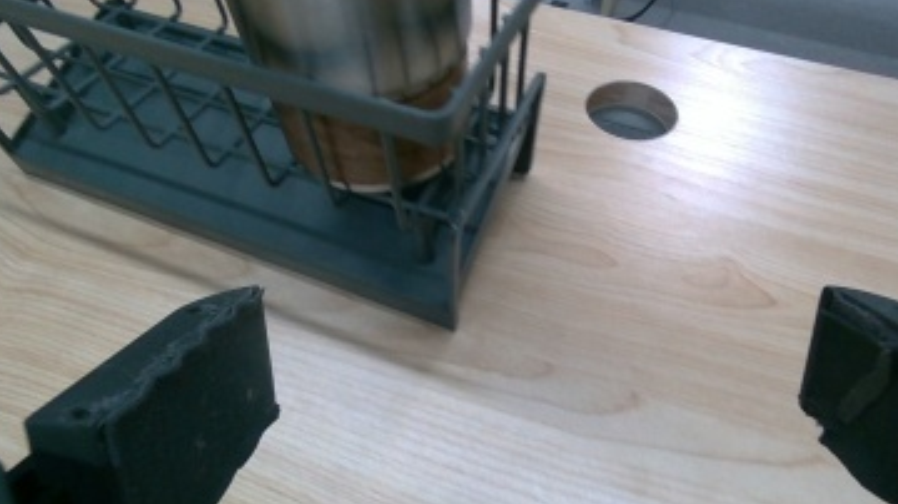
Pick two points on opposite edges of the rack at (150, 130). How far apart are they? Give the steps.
Physical size ≈ 24.5 cm
Opposite edges: (3, 148), (532, 148)
Size in pixels = 532 - 3 = 529 px
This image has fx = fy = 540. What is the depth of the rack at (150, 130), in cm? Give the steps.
Distance from the camera = focal length · physical size / size in pixels = 540 · 24.5 / 529 = 25.0 cm
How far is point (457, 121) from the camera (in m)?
0.139
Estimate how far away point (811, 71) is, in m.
0.320
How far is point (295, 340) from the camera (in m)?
0.213
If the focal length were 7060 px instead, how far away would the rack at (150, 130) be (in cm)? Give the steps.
Distance from the camera = focal length · physical size / size in pixels = 7060 · 24.5 / 529 = 327.0 cm
